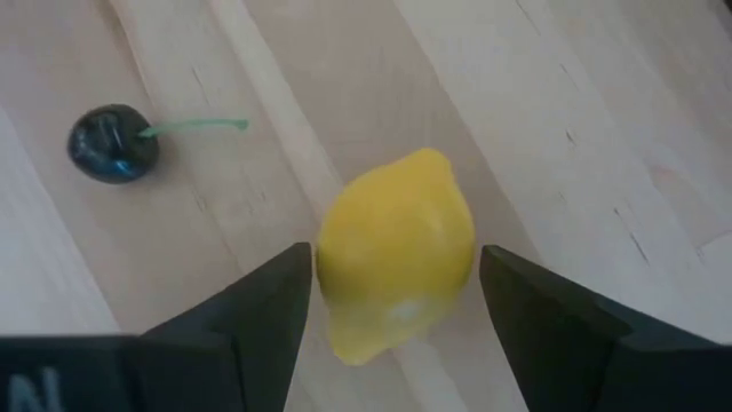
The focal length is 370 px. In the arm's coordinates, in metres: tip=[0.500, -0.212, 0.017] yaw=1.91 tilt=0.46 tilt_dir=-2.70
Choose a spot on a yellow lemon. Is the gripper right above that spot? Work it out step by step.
Yellow lemon: at (395, 254)
Going straight down, the gripper lands at: (403, 268)
Error right in the image ≈ -0.003 m
Error up in the image ≈ 0.004 m
Image right, in the arm's axes = (cos(yaw), sin(yaw)) = (cos(1.91), sin(1.91)) = (-0.333, 0.943)
Image up, in the arm's axes = (-sin(yaw), cos(yaw)) = (-0.943, -0.333)
Move = error right × image right + error up × image up = -0.003 × (-0.333, 0.943) + 0.004 × (-0.943, -0.333) = (-0.003, -0.004) m
New position = tip + move = (0.500, -0.212) + (-0.003, -0.004) = (0.497, -0.216) m
Distance to move = √((-0.003)² + (-0.004)²) = 0.005 m
Lined up (within 0.02 m)? 0.005 < 0.02, so yes
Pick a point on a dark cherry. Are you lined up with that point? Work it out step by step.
Dark cherry: at (110, 142)
Going straight down, the gripper lands at: (403, 268)
Error right in the image ≈ -0.092 m
Error up in the image ≈ 0.039 m
Image right, in the arm's axes = (cos(yaw), sin(yaw)) = (cos(1.91), sin(1.91)) = (-0.333, 0.943)
Image up, in the arm's axes = (-sin(yaw), cos(yaw)) = (-0.943, -0.333)
Move = error right × image right + error up × image up = -0.092 × (-0.333, 0.943) + 0.039 × (-0.943, -0.333) = (-0.006, -0.100) m
New position = tip + move = (0.500, -0.212) + (-0.006, -0.100) = (0.494, -0.312) m
Distance to move = √((-0.006)² + (-0.100)²) = 0.100 m
Lined up (within 0.02 m)? 0.100 ≥ 0.02, so no
